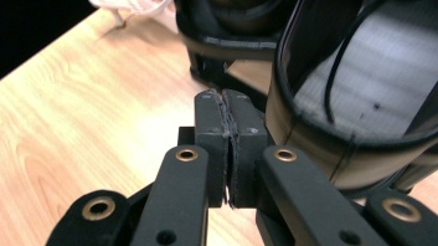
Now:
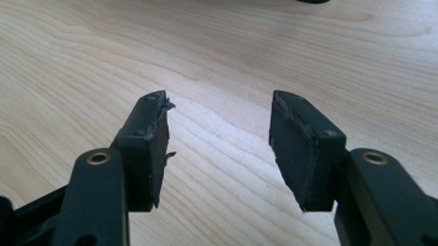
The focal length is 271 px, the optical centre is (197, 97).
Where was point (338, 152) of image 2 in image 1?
on the gripper
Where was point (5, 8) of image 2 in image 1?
[95, 100]
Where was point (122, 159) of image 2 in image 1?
on the gripper
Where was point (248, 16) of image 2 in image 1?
hidden
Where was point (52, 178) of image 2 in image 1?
out of view
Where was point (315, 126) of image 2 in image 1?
on the gripper
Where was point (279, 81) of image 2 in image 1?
out of view
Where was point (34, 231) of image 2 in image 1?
on the gripper
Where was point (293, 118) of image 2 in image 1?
on the gripper
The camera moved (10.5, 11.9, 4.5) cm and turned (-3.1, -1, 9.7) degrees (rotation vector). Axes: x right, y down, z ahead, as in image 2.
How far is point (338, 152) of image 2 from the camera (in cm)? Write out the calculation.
In image 1: it moves with the camera, so can't triangulate
Depth by eye ~ 7.1 cm
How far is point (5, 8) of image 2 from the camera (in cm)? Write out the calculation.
In image 1: (95, 100)
Lens distortion: small
Corrected for the turn = (95, 100) rotated by (3.1, 1, -9.7) degrees = (101, 102)
Disparity in x = 101 - 5 = 96 px
Pixels from centre = 101 - 197 = -96 px
Depth = (focal length * move right - pixels from centre * move ahead) / disparity = (271 * 10.5 - (-96) * 4.5) / 96 = (2845.5 - (-432)) / 96 = 3277.5 / 96 = 34.1 cm
